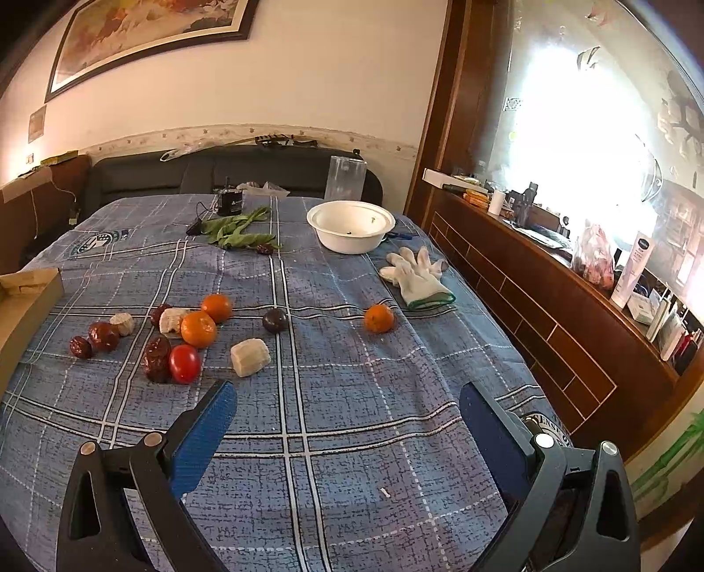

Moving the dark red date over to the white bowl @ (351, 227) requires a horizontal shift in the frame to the right.
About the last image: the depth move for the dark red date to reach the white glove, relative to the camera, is farther
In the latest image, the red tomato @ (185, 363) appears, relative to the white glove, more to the left.
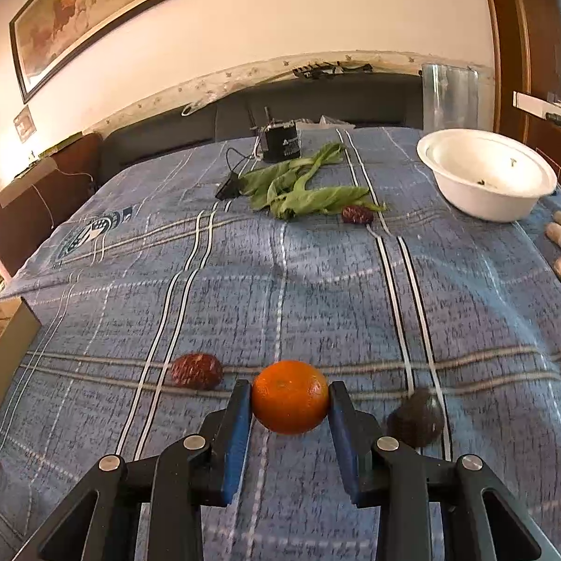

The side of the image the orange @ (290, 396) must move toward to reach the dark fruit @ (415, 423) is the right.
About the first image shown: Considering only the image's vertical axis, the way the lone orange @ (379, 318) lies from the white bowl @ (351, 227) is down.
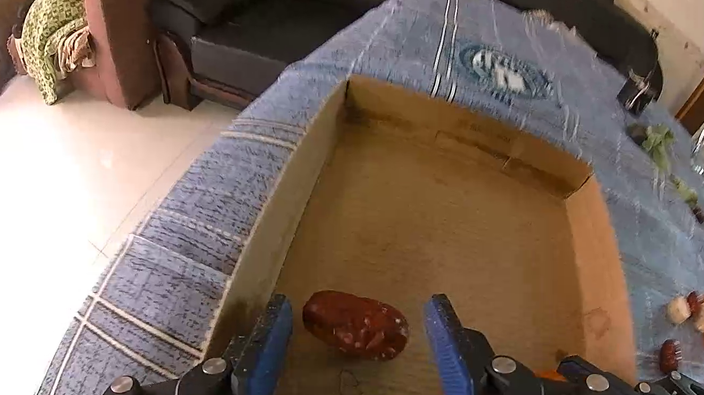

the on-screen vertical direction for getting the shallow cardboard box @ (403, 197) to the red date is down
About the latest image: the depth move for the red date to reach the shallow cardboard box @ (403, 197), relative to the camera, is farther
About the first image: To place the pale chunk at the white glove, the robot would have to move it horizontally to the right in the image.
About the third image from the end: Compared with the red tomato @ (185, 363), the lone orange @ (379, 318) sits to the right in the photo.
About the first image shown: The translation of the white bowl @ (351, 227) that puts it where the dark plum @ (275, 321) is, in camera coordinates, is 7.7 cm left, 15.8 cm down and 22.9 cm back.
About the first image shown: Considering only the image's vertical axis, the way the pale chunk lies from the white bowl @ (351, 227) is down.
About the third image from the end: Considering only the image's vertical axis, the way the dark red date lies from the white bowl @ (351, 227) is down.
